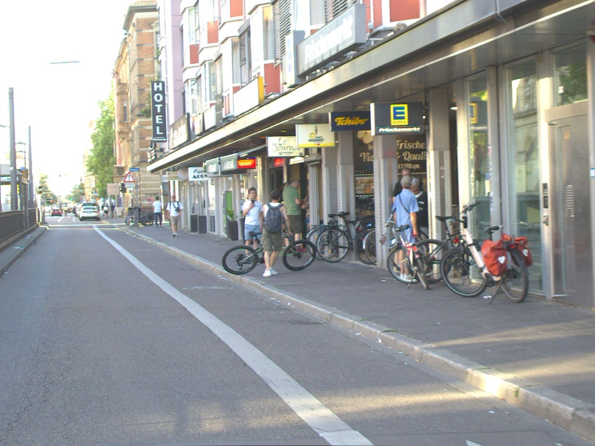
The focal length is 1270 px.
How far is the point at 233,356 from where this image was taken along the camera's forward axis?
1248cm

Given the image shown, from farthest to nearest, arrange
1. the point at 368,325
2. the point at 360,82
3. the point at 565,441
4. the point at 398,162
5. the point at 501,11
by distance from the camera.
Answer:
the point at 398,162 → the point at 360,82 → the point at 368,325 → the point at 501,11 → the point at 565,441

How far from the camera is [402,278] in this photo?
19.1 metres

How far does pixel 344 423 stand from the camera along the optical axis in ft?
29.0

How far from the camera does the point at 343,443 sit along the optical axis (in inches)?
323

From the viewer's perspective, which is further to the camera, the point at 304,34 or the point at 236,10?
the point at 236,10

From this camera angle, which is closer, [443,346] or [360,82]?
[443,346]

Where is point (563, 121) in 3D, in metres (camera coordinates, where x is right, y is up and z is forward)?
(3.09, 1.17, 14.85)

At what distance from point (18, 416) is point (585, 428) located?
4036mm

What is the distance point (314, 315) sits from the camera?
56.5ft

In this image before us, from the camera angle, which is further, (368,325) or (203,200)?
(203,200)

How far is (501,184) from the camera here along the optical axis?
16.7 meters

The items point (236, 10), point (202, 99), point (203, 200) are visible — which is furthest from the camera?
point (203, 200)

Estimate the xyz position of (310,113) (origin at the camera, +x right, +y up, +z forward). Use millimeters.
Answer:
(266, 2209, 25956)

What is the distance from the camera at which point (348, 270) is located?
24680mm

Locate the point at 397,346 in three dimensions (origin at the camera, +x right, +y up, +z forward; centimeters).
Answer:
(102, -125, 1296)

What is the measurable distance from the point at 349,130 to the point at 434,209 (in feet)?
7.36

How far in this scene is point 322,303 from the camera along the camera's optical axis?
1816 cm

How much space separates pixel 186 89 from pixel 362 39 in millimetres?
40452

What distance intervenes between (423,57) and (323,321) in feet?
12.6

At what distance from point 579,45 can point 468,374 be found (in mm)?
5220

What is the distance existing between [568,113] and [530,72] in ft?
7.32

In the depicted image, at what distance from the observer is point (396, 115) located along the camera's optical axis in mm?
19851
